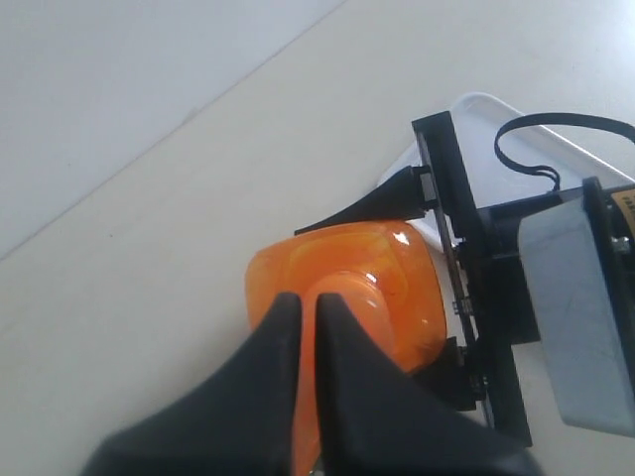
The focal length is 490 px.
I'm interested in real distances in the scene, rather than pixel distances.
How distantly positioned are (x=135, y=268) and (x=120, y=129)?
132mm

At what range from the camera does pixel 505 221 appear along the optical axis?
0.697ft

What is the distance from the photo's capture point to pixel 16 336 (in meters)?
0.426

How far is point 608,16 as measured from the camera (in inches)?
23.83

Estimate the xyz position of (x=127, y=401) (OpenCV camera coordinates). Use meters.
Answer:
(-0.153, 0.151, 0.402)

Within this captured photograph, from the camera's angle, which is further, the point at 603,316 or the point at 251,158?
the point at 251,158

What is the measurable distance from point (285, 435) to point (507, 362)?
0.608 ft

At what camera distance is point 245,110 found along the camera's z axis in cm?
55.6

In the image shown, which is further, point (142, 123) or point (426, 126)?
point (142, 123)

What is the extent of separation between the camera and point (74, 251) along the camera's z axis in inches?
18.41

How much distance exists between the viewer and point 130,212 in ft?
1.608

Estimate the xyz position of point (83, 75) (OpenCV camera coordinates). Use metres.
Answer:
(-0.186, -0.113, 0.397)

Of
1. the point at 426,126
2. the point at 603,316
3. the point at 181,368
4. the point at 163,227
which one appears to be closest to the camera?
the point at 603,316

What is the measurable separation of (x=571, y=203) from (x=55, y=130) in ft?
1.277

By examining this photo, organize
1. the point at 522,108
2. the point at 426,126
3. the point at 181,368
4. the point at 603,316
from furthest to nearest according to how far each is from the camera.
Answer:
the point at 522,108
the point at 181,368
the point at 426,126
the point at 603,316

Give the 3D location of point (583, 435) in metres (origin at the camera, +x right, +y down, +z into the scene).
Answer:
(0.208, 0.171, 0.382)

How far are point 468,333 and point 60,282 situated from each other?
1.245 ft

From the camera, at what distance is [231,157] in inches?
20.66

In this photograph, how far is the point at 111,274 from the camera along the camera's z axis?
0.456m

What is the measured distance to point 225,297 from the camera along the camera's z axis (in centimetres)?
44.5

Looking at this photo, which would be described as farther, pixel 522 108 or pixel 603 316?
pixel 522 108

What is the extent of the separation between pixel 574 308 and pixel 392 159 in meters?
0.369
